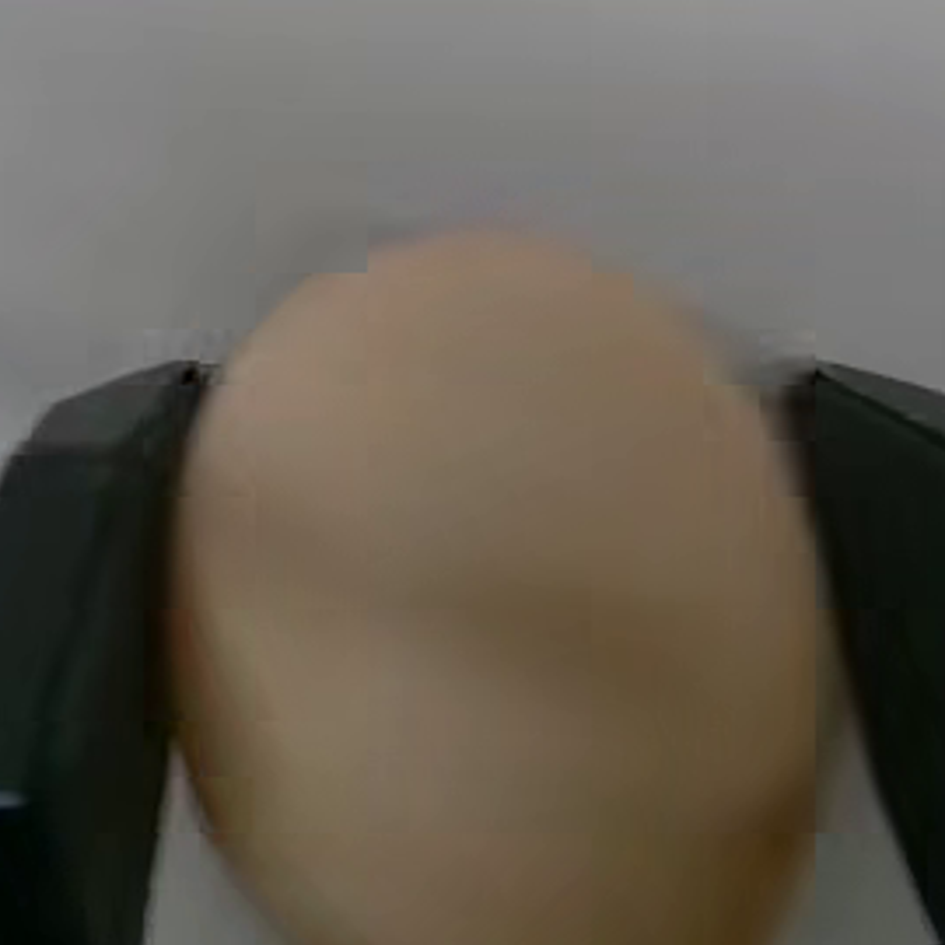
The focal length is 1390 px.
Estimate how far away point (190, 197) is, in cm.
10.4
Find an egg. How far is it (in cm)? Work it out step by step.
Position in the image: (502, 624)
Endpoints: (173, 654), (827, 654)
Apparent span = 827 − 173 = 654 px
True span ≈ 3.9 cm
Depth = focal length × true span ÷ apparent span = 1390 × 3.9 ÷ 654 = 8.3 cm
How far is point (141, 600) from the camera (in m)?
0.078
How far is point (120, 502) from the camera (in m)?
0.077
